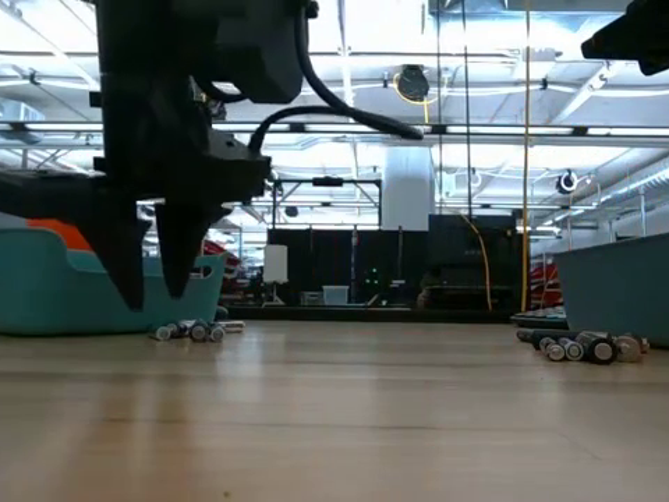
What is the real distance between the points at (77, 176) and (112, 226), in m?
0.034
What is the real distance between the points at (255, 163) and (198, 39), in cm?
7.3
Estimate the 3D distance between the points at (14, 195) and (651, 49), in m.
0.399
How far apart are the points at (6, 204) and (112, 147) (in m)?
0.071
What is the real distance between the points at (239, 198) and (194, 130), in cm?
5.2
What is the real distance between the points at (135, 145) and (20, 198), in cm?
7.0
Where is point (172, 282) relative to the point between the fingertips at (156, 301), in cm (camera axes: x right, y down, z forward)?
0.6, -1.4, 1.3
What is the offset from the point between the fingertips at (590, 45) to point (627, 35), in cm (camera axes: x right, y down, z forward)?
1.5, 0.2, -1.8
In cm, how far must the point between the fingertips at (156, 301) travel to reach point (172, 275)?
2.3
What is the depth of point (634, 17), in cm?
28.5
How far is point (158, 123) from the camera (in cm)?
27.3
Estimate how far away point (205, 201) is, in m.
0.263
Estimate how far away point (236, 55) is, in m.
0.249
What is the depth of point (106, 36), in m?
0.268
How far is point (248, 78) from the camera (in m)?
0.263
